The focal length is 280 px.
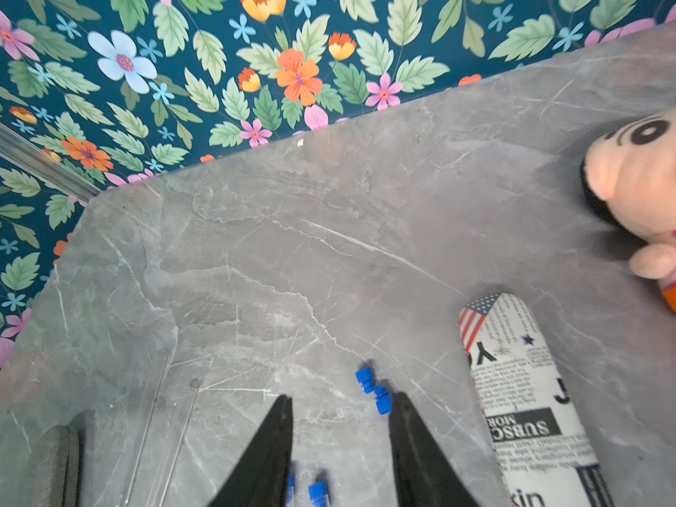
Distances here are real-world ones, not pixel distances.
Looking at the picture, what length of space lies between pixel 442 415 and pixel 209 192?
0.479 m

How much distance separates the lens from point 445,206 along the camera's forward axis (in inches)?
13.52

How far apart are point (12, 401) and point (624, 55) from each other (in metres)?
0.982

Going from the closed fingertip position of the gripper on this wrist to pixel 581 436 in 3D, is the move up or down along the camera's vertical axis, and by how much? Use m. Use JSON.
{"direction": "down", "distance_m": 0.064}

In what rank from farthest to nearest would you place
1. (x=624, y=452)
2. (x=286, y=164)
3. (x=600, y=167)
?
(x=286, y=164)
(x=600, y=167)
(x=624, y=452)

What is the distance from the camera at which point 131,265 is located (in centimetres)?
49.1

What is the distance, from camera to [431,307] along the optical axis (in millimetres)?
297

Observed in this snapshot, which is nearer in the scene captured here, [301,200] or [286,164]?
[301,200]

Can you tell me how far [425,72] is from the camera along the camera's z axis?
43.1 cm

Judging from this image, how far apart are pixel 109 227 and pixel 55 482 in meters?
0.416

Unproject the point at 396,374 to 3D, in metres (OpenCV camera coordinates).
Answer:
(0.057, 0.109, 0.280)

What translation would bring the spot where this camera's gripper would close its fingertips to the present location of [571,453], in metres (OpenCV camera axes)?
(0.152, 0.073, 0.093)

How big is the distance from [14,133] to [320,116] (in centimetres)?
61.4

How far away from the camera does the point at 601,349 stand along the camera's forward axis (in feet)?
0.782

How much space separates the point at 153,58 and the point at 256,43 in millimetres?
168

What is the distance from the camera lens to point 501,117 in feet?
1.231

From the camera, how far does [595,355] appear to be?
238 mm

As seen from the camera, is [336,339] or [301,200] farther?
[301,200]

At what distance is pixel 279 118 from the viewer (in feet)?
1.658

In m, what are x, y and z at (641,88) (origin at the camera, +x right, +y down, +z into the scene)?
(0.350, -0.178, 0.328)

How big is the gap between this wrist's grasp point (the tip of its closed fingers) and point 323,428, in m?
0.214

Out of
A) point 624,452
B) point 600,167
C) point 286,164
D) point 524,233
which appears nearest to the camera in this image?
point 624,452

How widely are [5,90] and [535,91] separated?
2.758 ft

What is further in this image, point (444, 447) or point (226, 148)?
point (226, 148)

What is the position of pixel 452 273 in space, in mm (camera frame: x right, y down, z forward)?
(122, 20, 305)

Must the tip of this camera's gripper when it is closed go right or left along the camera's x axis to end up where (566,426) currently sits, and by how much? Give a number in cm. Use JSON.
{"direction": "right", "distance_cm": 15.5}

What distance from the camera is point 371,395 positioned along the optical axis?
279 mm
